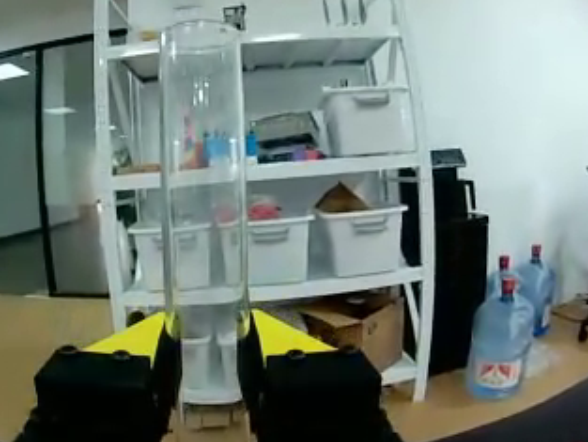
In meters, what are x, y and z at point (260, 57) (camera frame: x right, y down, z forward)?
(-0.125, -0.665, 1.522)

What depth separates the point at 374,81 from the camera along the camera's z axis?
70.06 inches

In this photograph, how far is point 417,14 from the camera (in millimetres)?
1780

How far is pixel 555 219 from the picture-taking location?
1.994 meters

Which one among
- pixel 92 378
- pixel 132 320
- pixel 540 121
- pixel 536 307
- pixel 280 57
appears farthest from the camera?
pixel 540 121

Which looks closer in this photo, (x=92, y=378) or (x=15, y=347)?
(x=92, y=378)

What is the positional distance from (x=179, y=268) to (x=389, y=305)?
4.822 feet

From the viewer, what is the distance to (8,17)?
2566 mm

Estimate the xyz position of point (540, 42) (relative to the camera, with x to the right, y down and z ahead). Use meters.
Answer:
(1.499, -0.952, 1.830)

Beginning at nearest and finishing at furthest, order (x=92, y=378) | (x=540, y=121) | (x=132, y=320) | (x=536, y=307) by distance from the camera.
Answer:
(x=92, y=378), (x=132, y=320), (x=536, y=307), (x=540, y=121)

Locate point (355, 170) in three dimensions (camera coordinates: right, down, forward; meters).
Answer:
(0.214, -0.169, 1.345)

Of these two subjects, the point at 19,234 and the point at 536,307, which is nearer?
the point at 536,307

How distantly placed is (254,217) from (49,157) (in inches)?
99.51

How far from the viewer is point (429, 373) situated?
1656 mm

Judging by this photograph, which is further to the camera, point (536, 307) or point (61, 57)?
point (61, 57)

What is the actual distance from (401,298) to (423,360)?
0.278 m

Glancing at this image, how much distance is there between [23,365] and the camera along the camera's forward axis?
5.689 ft

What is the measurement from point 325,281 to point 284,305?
33.3cm

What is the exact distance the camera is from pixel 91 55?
280.1cm

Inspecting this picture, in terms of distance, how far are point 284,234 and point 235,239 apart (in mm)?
1216

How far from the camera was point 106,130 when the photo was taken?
1.240 m

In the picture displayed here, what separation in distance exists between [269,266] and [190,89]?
1.257 metres

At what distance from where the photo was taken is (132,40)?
4.134 feet
